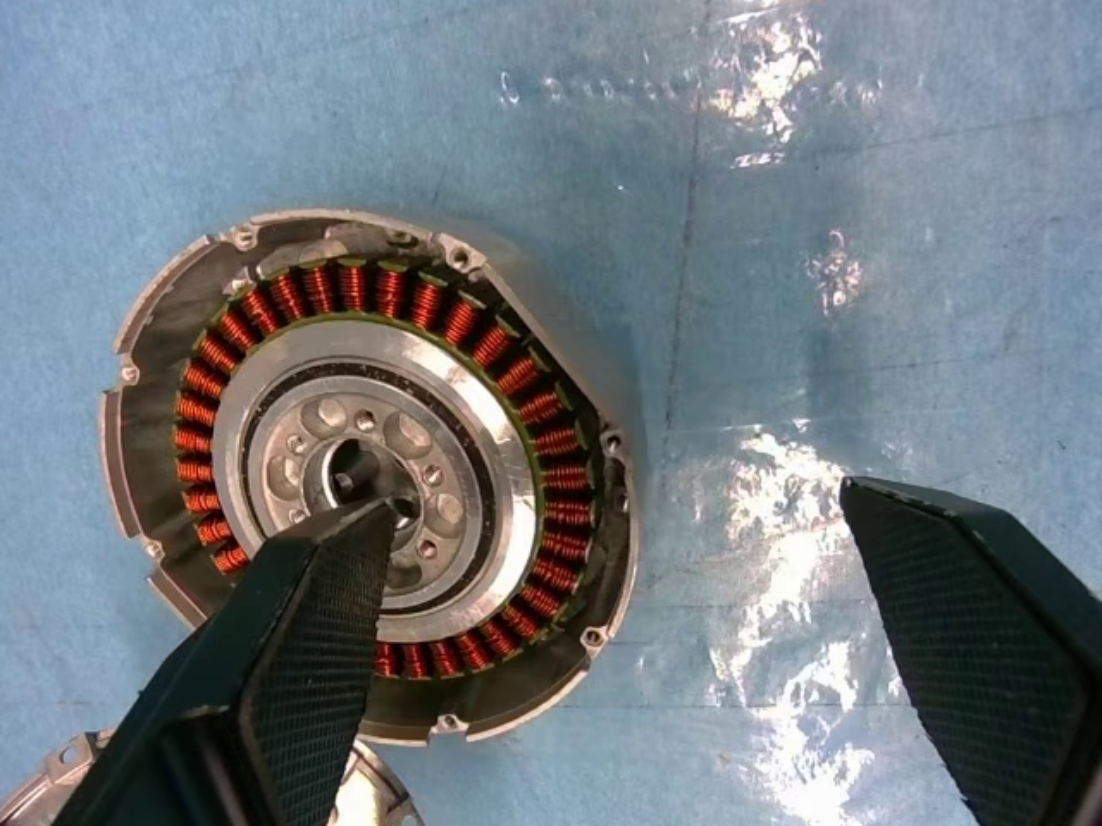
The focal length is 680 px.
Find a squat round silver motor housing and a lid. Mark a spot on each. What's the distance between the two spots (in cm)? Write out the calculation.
Squat round silver motor housing: at (350, 403), depth ≈ 10.8 cm
Lid: at (372, 795), depth ≈ 12.2 cm
Difference in the image plane ≈ 7.1 cm
Depth difference = 12.2 − 10.8 = 1.4 cm
Total distance = √(difference in the image plane² + depth difference²) = √(7.1² + 1.4²) = 7.2 cm
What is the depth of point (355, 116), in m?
0.121
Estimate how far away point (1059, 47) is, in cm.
9.6
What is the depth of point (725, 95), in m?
0.107
